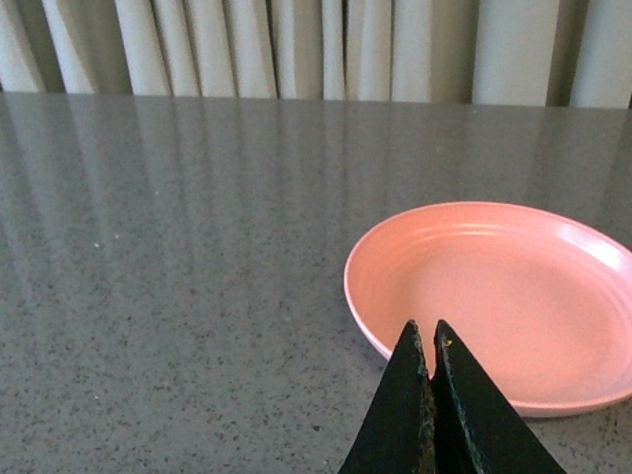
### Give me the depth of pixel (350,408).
around 28.5 cm

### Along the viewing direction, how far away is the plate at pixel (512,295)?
around 35.0 cm

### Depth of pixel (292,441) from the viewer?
around 27.0 cm

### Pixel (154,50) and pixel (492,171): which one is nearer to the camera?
pixel (492,171)

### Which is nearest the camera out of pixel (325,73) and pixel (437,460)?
pixel (437,460)

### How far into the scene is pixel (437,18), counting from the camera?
around 66.2 cm

